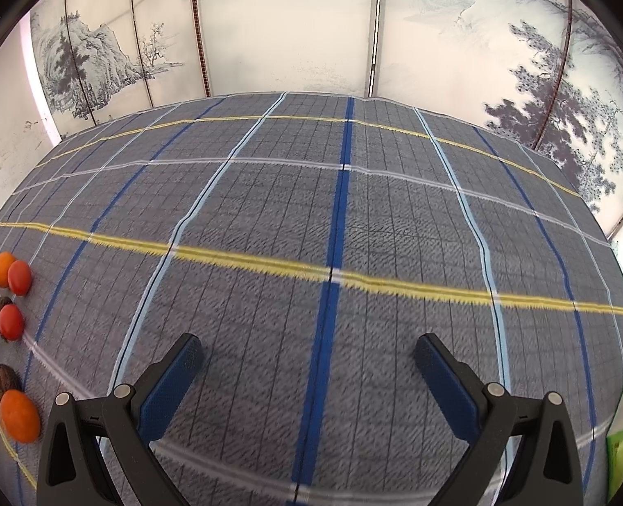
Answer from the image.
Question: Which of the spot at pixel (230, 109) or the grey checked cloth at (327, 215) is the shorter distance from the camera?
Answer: grey checked cloth at (327, 215)

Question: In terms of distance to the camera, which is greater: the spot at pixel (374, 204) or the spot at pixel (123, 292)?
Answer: spot at pixel (374, 204)

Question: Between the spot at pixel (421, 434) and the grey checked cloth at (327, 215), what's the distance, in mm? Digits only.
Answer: 152

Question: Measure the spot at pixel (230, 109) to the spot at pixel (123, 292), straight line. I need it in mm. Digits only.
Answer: 309

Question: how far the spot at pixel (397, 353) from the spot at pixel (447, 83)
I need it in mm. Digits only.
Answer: 681

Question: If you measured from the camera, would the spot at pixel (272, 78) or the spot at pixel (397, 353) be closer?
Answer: spot at pixel (397, 353)

